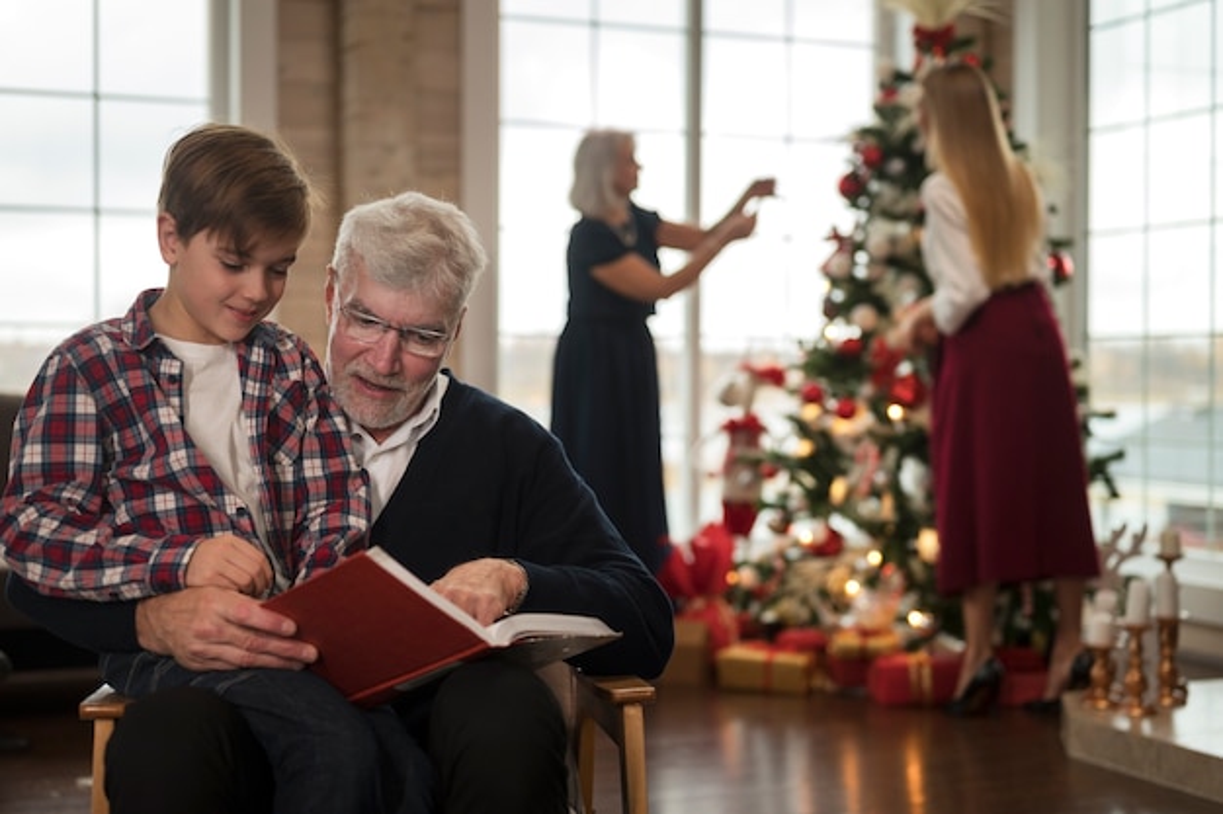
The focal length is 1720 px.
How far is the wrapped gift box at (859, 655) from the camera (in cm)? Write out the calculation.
Endpoints: (825, 648), (902, 648)
Physical span: about 22.6 cm
Span in the image = 902 - 825 = 77 px
Depth = focal length * physical span / span in the image = 1720 * 22.6 / 77 = 504.8 cm
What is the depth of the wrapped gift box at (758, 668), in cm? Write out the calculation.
Endpoints: (714, 662), (813, 671)
Physical span: about 29.2 cm
Span in the image = sqrt((813 - 714)^2 + (671 - 662)^2) = 99 px
Depth = focal length * physical span / span in the image = 1720 * 29.2 / 99 = 507.3 cm
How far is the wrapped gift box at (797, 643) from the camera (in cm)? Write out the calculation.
Endpoints: (776, 634), (827, 643)
Physical span: about 15.4 cm
Span in the image = sqrt((827 - 776)^2 + (643 - 634)^2) = 52 px
Depth = focal length * physical span / span in the image = 1720 * 15.4 / 52 = 509.4 cm
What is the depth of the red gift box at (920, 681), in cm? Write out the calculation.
Endpoints: (867, 678), (958, 674)
Physical span: about 26.0 cm
Span in the image = sqrt((958 - 867)^2 + (678 - 674)^2) = 91 px
Depth = focal length * physical span / span in the image = 1720 * 26.0 / 91 = 491.4 cm
